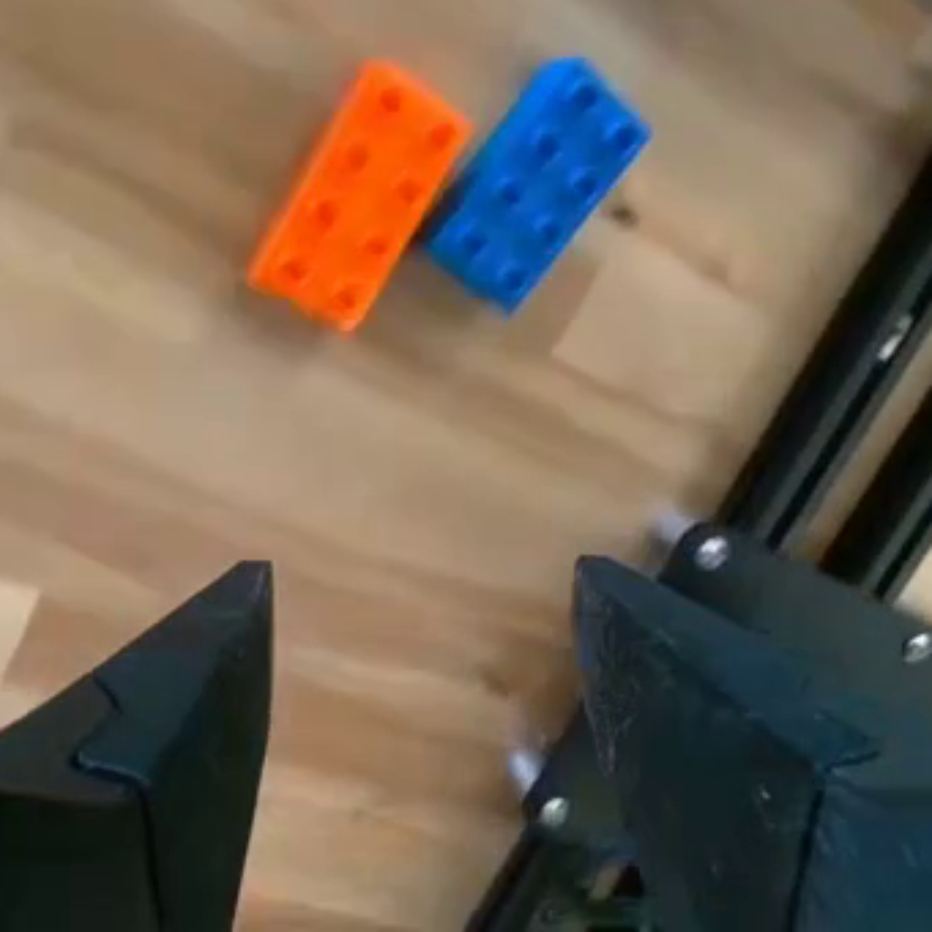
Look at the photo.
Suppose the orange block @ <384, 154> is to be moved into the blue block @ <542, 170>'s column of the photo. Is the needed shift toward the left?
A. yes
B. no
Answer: B.
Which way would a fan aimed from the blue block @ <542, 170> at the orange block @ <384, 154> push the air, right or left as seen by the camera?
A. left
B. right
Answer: A.
